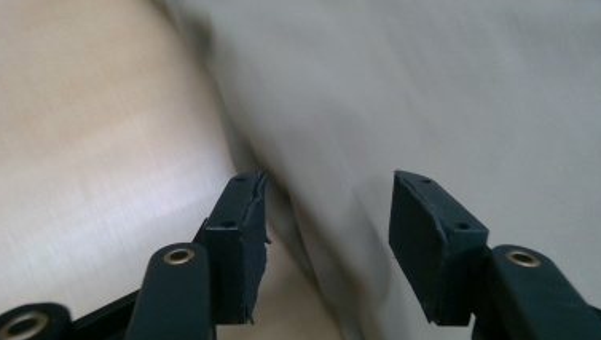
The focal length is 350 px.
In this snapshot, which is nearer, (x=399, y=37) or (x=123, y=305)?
(x=123, y=305)

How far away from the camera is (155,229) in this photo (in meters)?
0.127

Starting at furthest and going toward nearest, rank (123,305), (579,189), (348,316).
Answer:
(579,189) > (348,316) > (123,305)

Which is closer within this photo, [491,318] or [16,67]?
[491,318]

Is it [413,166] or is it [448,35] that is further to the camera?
[448,35]

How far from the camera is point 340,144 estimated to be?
0.486 ft

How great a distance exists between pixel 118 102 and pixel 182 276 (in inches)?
4.49

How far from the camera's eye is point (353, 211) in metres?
0.127

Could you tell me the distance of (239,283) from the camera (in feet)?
0.242

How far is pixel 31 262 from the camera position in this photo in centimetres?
11.5

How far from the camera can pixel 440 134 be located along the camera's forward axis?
16.9cm

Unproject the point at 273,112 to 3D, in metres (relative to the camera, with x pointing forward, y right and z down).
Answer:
(0.142, -0.011, -0.023)

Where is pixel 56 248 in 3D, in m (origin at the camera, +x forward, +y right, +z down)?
(0.119, -0.086, 0.027)

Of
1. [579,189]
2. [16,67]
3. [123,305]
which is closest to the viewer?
[123,305]

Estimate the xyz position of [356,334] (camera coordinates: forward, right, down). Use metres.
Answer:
(0.111, 0.018, 0.053)

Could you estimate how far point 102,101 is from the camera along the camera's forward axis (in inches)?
5.78

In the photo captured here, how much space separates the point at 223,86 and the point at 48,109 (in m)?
0.072

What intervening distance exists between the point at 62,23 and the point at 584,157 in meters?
0.264

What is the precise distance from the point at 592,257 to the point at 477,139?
70 millimetres

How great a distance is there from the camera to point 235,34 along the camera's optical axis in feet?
0.531

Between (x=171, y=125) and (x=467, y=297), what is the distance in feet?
0.413

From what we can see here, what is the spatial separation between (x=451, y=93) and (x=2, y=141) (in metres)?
0.202

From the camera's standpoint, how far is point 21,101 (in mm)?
141
